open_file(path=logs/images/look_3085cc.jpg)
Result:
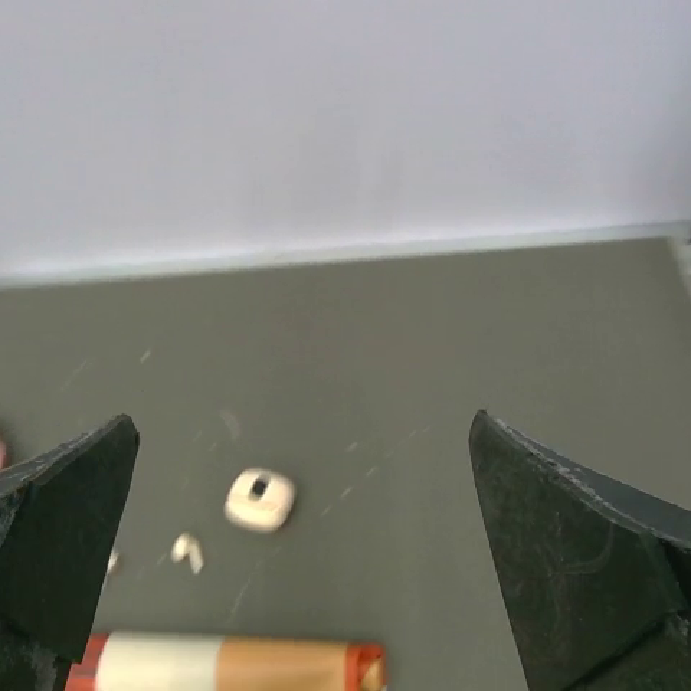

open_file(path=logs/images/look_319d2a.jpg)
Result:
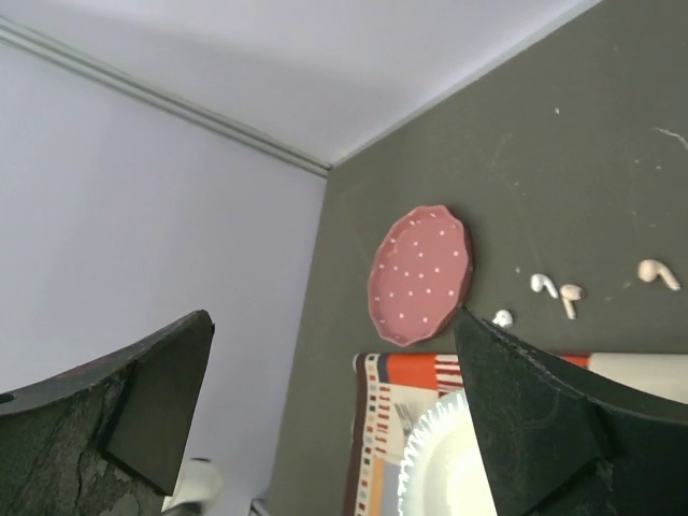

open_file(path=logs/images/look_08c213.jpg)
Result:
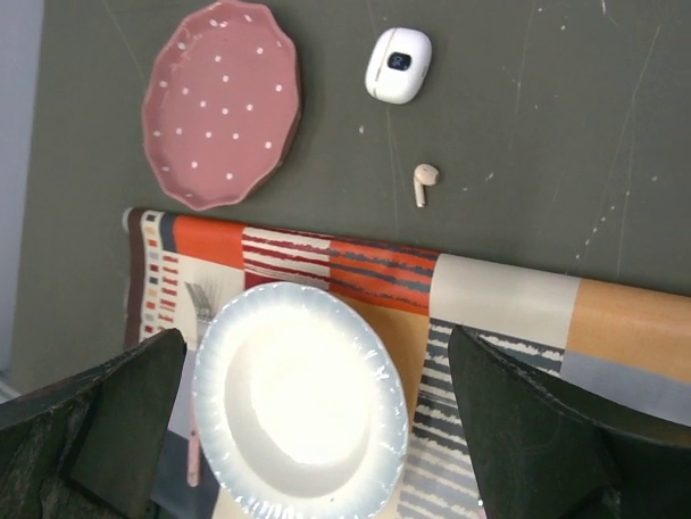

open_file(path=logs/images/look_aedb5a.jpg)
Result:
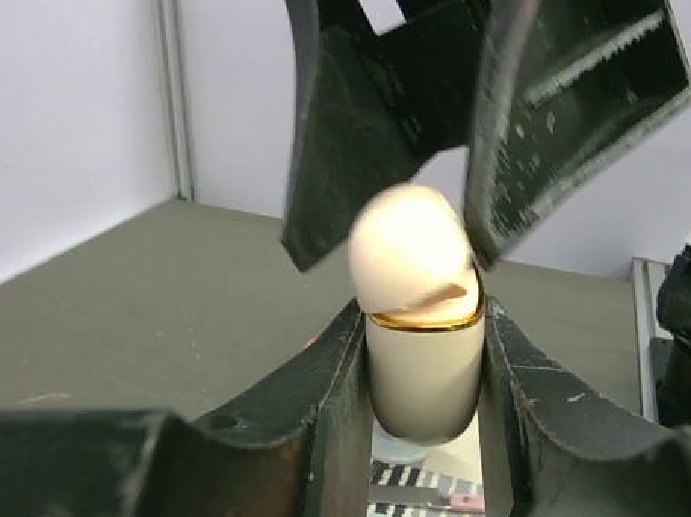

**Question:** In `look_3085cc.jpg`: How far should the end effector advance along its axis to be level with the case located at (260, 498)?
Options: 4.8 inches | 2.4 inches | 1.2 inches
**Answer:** 4.8 inches

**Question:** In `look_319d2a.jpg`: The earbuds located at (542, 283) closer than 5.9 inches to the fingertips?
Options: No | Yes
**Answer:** No

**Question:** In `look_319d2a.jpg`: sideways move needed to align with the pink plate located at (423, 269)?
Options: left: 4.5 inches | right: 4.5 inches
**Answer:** right: 4.5 inches

